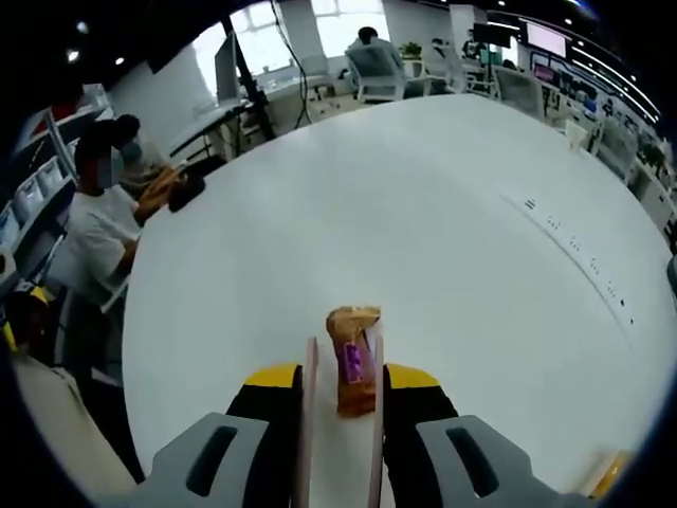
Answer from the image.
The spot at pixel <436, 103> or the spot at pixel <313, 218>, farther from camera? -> The spot at pixel <436, 103>
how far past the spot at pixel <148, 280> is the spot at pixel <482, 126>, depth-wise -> Around 10.6 centimetres
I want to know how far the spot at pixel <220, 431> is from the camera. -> Around 4.5 centimetres
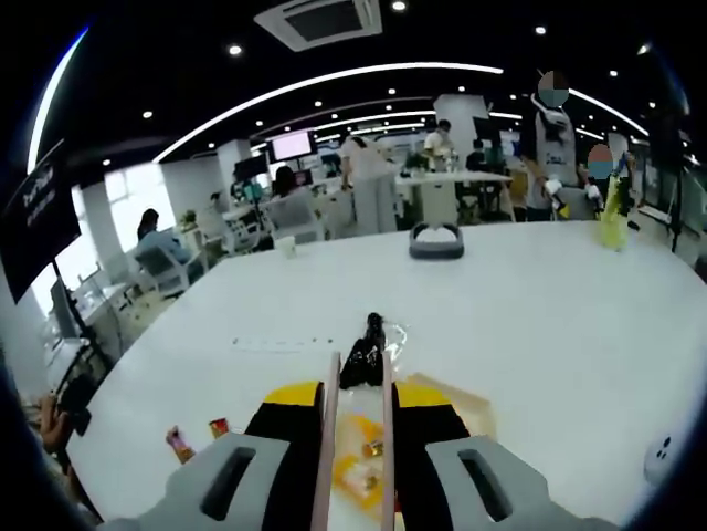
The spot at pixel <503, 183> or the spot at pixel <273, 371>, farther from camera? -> The spot at pixel <503, 183>
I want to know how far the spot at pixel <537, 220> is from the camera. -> Around 97.2 centimetres
